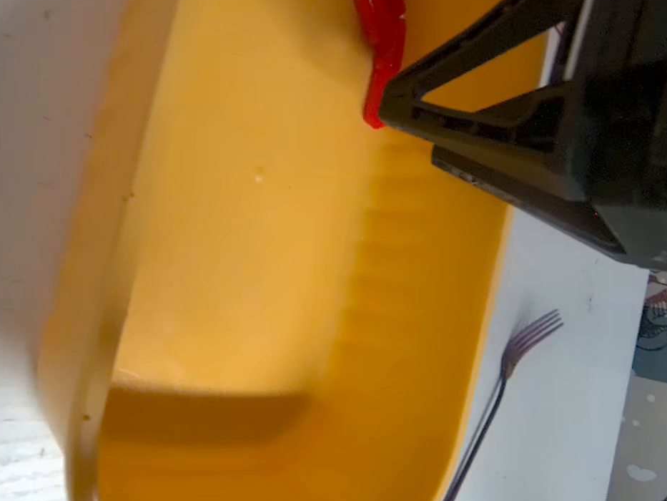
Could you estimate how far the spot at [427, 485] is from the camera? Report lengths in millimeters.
204 millimeters.
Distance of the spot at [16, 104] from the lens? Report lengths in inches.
4.8 inches.
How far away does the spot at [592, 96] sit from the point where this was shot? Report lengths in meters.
0.127 meters.
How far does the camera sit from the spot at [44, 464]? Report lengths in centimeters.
13.6 centimeters.
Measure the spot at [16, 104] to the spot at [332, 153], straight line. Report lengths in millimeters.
132 millimeters.
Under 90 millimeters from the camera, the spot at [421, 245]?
Nope.
